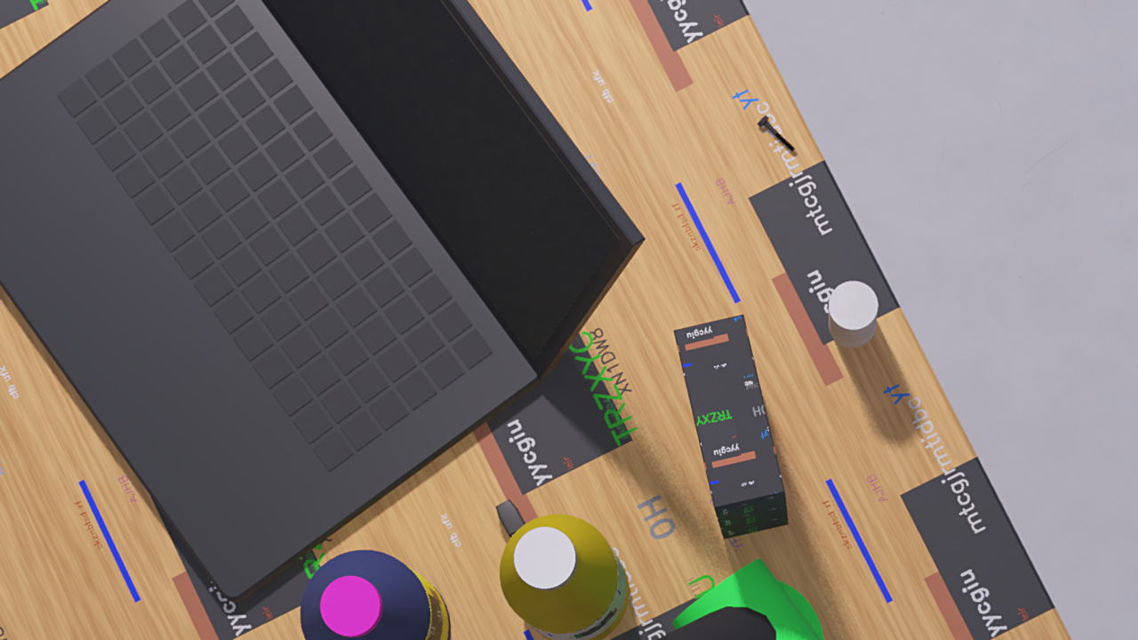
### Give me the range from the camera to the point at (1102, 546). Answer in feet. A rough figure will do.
10 ft

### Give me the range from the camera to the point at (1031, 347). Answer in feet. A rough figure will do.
10 ft

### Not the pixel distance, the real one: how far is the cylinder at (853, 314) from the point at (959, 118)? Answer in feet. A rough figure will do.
3 ft

